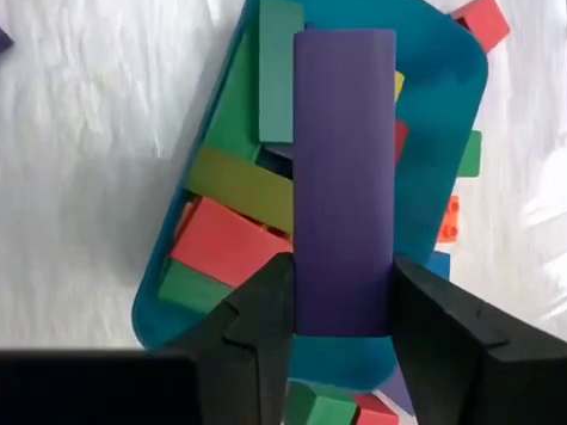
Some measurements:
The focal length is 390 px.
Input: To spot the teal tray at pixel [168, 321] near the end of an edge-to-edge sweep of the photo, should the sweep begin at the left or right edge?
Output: right
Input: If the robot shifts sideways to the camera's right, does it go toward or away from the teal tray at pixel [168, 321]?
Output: away from
